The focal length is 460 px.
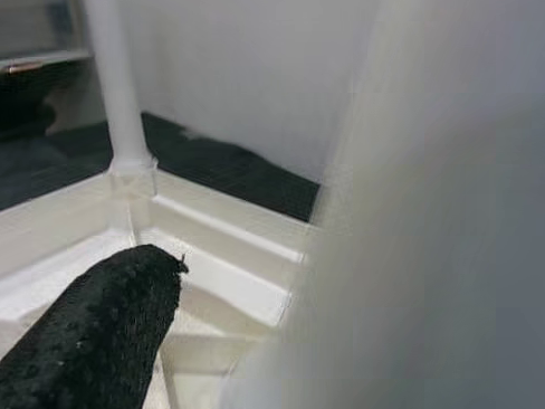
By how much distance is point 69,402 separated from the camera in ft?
0.198

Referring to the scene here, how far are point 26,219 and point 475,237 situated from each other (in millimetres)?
434

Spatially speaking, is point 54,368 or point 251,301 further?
point 251,301

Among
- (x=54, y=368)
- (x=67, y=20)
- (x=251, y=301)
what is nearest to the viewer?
(x=54, y=368)

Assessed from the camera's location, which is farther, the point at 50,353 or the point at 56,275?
the point at 56,275

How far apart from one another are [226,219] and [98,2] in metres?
0.249

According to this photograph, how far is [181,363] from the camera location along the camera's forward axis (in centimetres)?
29.3

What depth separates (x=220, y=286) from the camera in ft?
1.246

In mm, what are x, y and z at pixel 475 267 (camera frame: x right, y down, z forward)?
(46, 14, 102)

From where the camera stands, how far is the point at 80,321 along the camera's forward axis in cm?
6.8

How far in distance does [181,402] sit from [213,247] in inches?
6.73

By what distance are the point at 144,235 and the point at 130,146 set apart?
12.3cm

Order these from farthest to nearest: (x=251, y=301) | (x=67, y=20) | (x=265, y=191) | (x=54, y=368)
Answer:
(x=67, y=20)
(x=265, y=191)
(x=251, y=301)
(x=54, y=368)

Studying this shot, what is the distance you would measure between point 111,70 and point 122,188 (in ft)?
0.399

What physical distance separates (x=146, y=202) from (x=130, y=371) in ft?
1.373

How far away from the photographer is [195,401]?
273 millimetres

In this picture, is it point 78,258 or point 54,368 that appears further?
point 78,258

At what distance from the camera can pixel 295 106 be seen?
0.593m

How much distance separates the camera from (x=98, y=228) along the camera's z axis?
1.464 feet

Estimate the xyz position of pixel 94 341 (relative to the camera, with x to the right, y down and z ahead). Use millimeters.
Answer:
(-26, 20, 66)

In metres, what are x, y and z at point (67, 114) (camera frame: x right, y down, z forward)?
(-0.421, -0.185, 0.949)

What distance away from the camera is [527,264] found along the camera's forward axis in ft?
0.335

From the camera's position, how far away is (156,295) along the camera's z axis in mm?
90
